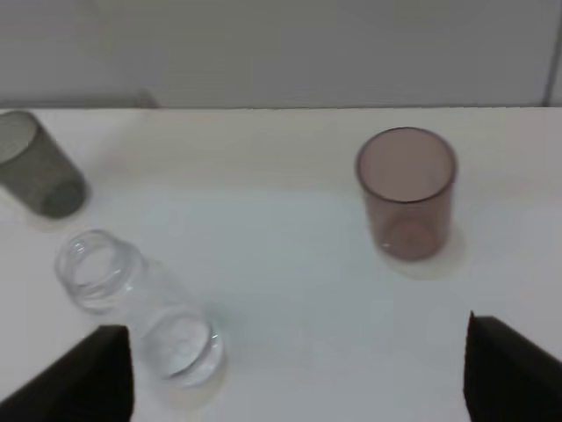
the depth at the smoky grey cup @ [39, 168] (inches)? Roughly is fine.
I'd estimate 20 inches.
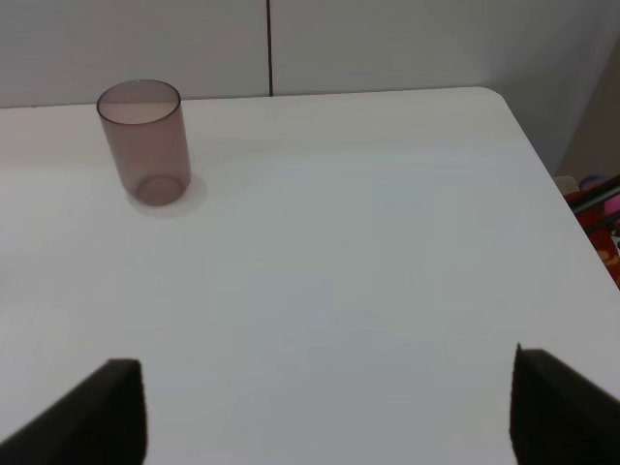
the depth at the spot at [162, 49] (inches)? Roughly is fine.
I'd estimate 26 inches.
